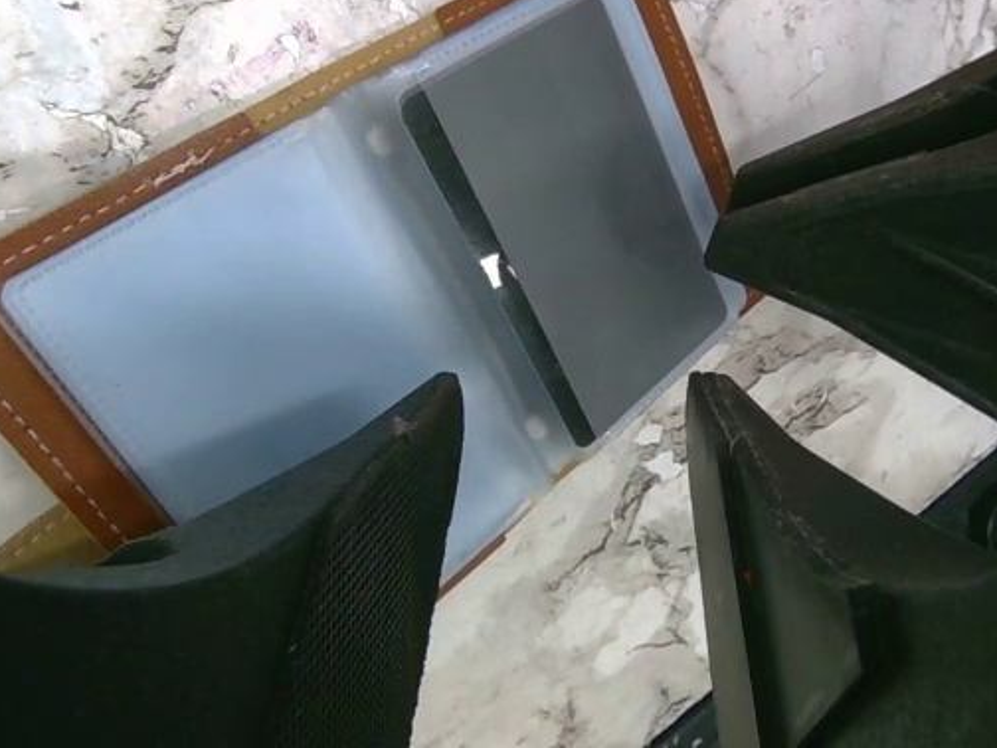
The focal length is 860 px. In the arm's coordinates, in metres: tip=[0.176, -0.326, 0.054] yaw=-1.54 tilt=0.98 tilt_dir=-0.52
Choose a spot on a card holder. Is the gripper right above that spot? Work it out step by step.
Card holder: pixel (184, 327)
Spot straight below the gripper: (470, 361)
Offset right in the image ≈ -0.054 m
Offset up in the image ≈ 0.012 m
Image right, in the arm's axes = (cos(yaw), sin(yaw)) = (cos(-1.54), sin(-1.54)) = (0.031, -1.000)
Image up, in the arm's axes = (-sin(yaw), cos(yaw)) = (1.000, 0.031)
Move = offset right * image right + offset up * image up = -0.054 * (0.031, -1.000) + 0.012 * (1.000, 0.031) = (0.010, 0.054) m
Goal = tip + move = (0.176, -0.326) + (0.010, 0.054) = (0.186, -0.272) m
Distance to move = sqrt(0.010^2 + 0.054^2) = 0.055 m
Lined up (within 0.02 m)? 0.055 >= 0.02, so no
